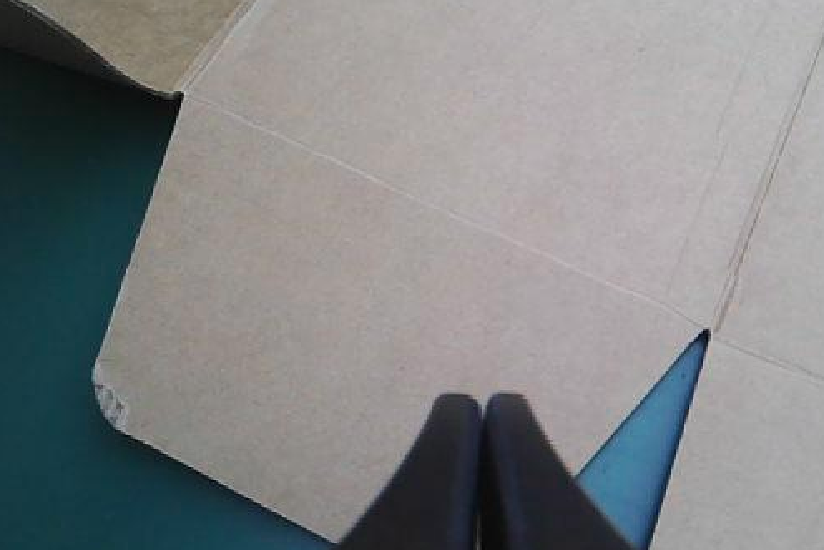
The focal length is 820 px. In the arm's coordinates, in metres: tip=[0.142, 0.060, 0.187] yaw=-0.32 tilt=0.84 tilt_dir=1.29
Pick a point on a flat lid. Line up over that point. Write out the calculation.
Flat lid: at (490, 77)
Going straight down, the gripper lands at: (490, 547)
Error right in the image ≈ 0.000 m
Error up in the image ≈ 0.152 m
Image right, in the arm's axes = (cos(yaw), sin(yaw)) = (cos(-0.32), sin(-0.32)) = (0.949, -0.315)
Image up, in the arm's axes = (-sin(yaw), cos(yaw)) = (0.315, 0.949)
Move = error right · image right + error up · image up = 0.000 · (0.949, -0.315) + 0.152 · (0.315, 0.949) = (0.048, 0.144) m
New position = tip + move = (0.142, 0.060) + (0.048, 0.144) = (0.190, 0.204) m
Length of the move = √(0.048² + 0.144²) = 0.152 m
Already lined up (within 0.02 m)? 0.152 ≥ 0.02, so no
